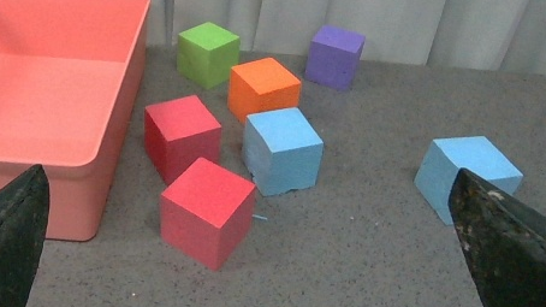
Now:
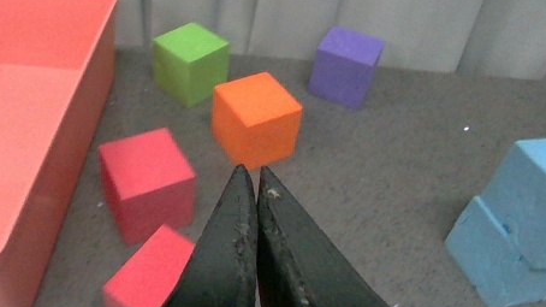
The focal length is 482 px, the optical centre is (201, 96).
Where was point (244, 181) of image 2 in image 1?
on the gripper
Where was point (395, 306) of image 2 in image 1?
[376, 223]
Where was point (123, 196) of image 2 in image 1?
[168, 139]
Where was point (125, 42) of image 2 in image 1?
[152, 41]
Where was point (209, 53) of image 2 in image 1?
[225, 44]
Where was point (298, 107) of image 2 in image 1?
[299, 82]
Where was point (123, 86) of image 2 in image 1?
[151, 74]
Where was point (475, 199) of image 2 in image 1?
[434, 141]
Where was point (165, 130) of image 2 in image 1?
[195, 96]
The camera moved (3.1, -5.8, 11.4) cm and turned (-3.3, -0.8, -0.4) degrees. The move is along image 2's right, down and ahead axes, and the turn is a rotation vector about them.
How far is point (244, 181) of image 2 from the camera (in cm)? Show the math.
Same point in image 1: it moves with the camera, so can't triangulate
Estimated depth ≈ 9.2 cm
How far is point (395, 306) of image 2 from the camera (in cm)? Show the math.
Same point in image 1: (376, 223)
Lens distortion: small
Corrected for the turn = (376, 223) rotated by (3.3, 0.8, 0.4) degrees = (380, 196)
Shift in y = 196 − 306 = -110 px
Pixels from centre = 196 − 96 = 100 px
Depth = (focal length × move down − pixels from centre × move ahead) / shift = (482 × (-5.8) − 100 × 11.4) / (-110) = (-2795.6 − 1140) / (-110) = -3935.6 / (-110) = 35.8 cm
